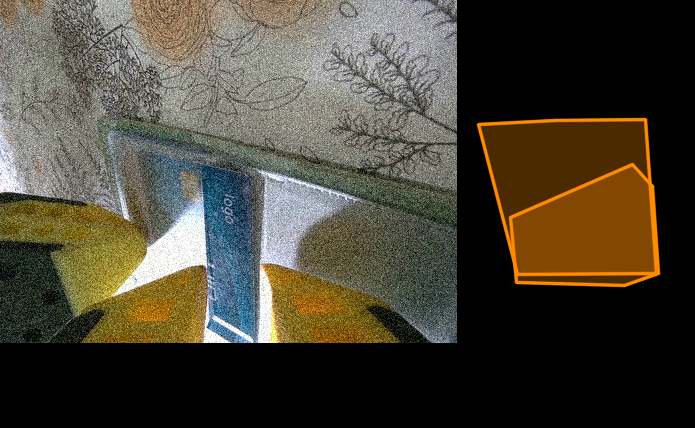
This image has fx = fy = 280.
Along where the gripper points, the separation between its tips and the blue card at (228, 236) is 1.4 centimetres.
